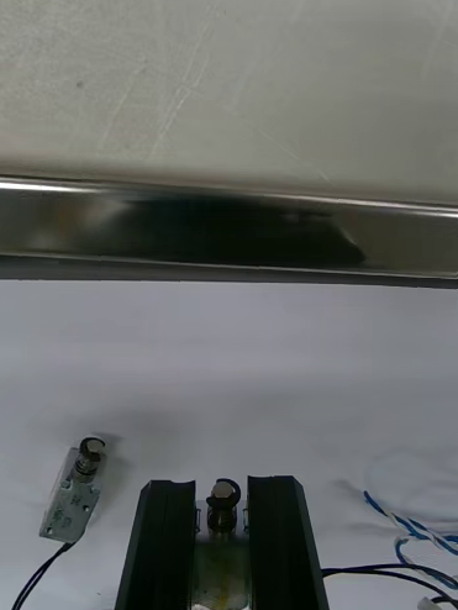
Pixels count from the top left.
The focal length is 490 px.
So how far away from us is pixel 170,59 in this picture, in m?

0.087 m

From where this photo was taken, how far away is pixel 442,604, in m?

0.171 m

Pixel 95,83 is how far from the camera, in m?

0.088 m

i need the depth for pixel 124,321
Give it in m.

0.109 m

